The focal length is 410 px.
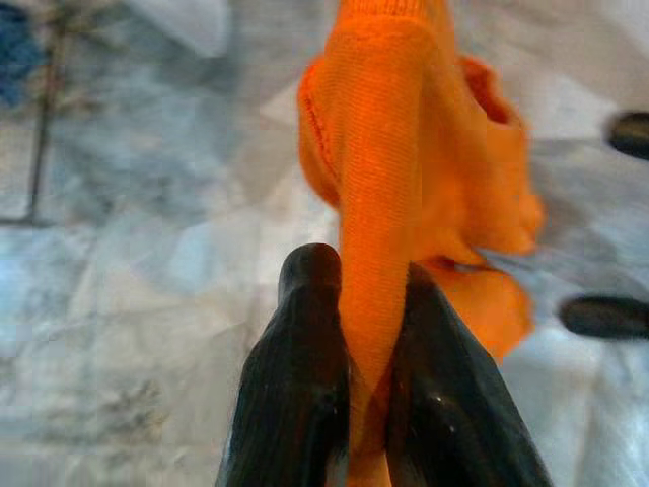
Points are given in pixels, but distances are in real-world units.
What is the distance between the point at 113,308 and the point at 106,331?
5.3cm

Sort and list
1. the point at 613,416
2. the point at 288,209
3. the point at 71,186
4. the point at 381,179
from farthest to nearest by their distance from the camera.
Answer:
the point at 71,186
the point at 288,209
the point at 613,416
the point at 381,179

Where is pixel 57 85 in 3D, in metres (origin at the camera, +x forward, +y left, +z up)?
(0.999, 0.667, 0.388)

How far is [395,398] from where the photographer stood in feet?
0.205

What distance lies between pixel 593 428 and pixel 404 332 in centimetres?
73.0

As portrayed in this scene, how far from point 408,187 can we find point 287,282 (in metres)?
0.030

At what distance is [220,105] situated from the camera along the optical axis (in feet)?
2.840

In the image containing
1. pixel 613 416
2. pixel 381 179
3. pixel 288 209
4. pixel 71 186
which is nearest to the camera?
pixel 381 179

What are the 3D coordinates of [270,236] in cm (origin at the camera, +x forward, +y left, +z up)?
(81.1, 11.4, 1.2)

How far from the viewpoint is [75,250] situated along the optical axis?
3.135 ft

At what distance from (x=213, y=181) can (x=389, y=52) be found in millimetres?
839

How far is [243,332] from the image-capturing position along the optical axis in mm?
815

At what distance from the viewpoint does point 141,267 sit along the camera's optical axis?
896 millimetres

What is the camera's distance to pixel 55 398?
0.954 m

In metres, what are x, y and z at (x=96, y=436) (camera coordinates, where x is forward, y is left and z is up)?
(0.912, 0.519, -0.436)

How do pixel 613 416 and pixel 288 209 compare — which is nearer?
pixel 613 416

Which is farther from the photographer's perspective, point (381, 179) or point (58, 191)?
point (58, 191)

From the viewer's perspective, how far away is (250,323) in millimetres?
811

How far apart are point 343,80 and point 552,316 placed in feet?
2.241

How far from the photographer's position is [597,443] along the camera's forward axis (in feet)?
2.015

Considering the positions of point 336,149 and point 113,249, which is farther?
point 113,249

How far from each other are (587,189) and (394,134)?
2.269 feet

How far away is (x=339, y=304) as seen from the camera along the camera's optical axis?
6.7 centimetres
